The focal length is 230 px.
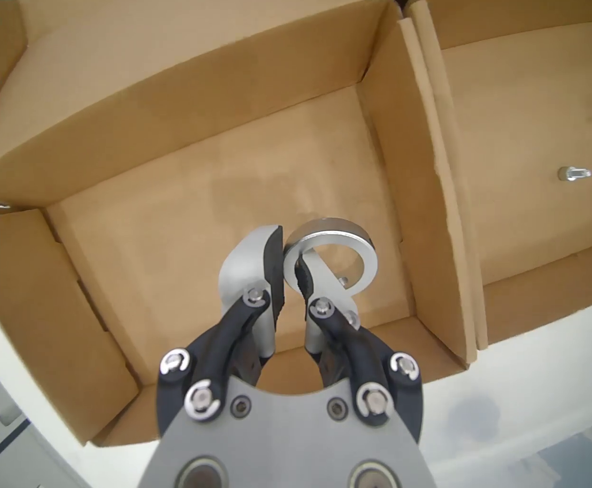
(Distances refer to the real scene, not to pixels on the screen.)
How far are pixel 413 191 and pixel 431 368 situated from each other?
0.125 meters

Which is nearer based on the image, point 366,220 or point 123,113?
point 123,113

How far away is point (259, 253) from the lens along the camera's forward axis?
107 mm

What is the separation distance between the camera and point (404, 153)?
0.480 feet

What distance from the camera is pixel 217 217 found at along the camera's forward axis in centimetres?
19.2

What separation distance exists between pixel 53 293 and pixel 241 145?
20.6 centimetres

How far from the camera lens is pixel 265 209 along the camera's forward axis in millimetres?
190

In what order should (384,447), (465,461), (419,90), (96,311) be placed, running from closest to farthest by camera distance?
(384,447) → (419,90) → (96,311) → (465,461)

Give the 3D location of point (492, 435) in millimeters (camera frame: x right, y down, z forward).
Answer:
(244, 236, 253)

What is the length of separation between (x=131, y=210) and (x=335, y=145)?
0.594ft

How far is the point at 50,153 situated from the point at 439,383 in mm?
391

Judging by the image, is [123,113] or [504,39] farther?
[504,39]

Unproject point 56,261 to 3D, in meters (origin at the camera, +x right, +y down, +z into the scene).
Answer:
(-0.215, 0.015, 0.185)

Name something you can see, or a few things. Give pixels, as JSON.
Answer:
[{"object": "silver metal ring", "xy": [367, 261]}]

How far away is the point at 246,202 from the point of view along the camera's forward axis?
0.189 metres

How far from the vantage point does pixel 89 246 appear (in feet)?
0.637

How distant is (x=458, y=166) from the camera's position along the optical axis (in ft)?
0.397

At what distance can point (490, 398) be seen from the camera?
0.789ft
